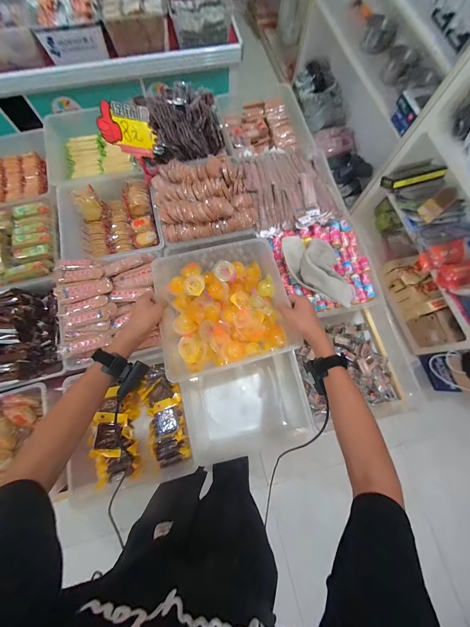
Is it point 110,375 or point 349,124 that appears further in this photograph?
point 349,124

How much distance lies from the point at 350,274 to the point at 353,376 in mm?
287

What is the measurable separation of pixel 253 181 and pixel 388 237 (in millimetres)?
1043

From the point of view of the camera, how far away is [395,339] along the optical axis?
1.391 metres

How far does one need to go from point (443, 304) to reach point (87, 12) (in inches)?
74.28

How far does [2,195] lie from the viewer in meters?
0.837

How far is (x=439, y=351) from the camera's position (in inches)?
44.51

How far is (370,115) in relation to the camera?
4.354 feet

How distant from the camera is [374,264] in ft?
4.852

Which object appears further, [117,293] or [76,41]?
[76,41]

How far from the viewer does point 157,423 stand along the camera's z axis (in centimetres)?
63.5

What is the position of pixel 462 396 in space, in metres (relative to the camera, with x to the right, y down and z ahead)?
(1.036, 0.376, 1.082)

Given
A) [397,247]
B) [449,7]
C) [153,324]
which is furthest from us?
[397,247]

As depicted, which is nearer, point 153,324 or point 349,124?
point 153,324

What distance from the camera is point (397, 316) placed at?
1323 millimetres

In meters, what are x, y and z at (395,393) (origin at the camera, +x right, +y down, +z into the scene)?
(0.449, 0.225, 0.665)

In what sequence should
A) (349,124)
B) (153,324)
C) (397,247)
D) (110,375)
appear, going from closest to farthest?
1. (110,375)
2. (153,324)
3. (397,247)
4. (349,124)

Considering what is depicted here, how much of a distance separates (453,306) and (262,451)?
3.482 feet

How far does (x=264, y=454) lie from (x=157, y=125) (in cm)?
103.1

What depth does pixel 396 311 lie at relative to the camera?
1321mm

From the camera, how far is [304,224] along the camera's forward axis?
0.703 metres

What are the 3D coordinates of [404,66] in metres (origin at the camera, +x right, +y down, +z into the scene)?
(0.732, -1.067, 1.028)

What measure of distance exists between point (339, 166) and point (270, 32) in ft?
3.726
